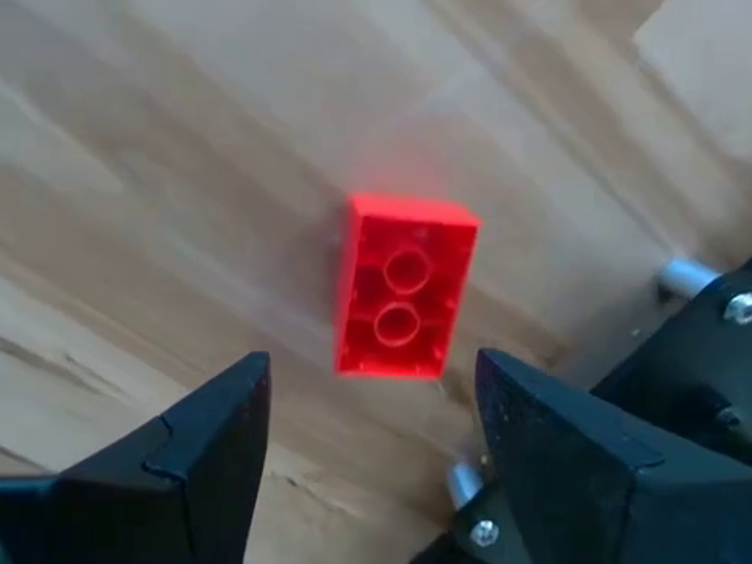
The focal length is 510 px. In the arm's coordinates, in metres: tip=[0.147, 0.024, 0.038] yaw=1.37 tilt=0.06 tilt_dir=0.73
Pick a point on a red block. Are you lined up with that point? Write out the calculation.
Red block: at (403, 289)
Where the gripper would land: (364, 304)
Error right in the picture ≈ 0.010 m
Error up in the picture ≈ 0.004 m
Picture right, in the arm's axes = (cos(yaw), sin(yaw)) = (cos(1.37), sin(1.37)) = (0.199, 0.980)
Picture up, in the arm's axes = (-sin(yaw), cos(yaw)) = (-0.980, 0.199)
Move = error right × picture right + error up × picture up = 0.010 × (0.199, 0.980) + 0.004 × (-0.980, 0.199) = (-0.002, 0.011) m
Goal = tip + move = (0.147, 0.024) + (-0.002, 0.011) = (0.145, 0.035) m
Length of the move = √((-0.002)² + 0.011²) = 0.011 m
Lined up (within 0.02 m)? 0.011 < 0.02, so yes
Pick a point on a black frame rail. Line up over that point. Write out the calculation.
Black frame rail: at (727, 361)
Where the gripper would land: (364, 304)
Error right in the picture ≈ 0.113 m
Error up in the picture ≈ -0.023 m
Picture right, in the arm's axes = (cos(yaw), sin(yaw)) = (cos(1.37), sin(1.37)) = (0.199, 0.980)
Picture up, in the arm's axes = (-sin(yaw), cos(yaw)) = (-0.980, 0.199)
Move = error right × picture right + error up × picture up = 0.113 × (0.199, 0.980) + (-0.023) × (-0.980, 0.199) = (0.045, 0.106) m
Goal = tip + move = (0.147, 0.024) + (0.045, 0.106) = (0.192, 0.130) m
Length of the move = √(0.045² + 0.106²) = 0.115 m
Lined up before the move (within 0.02 m)? 0.115 ≥ 0.02, so no
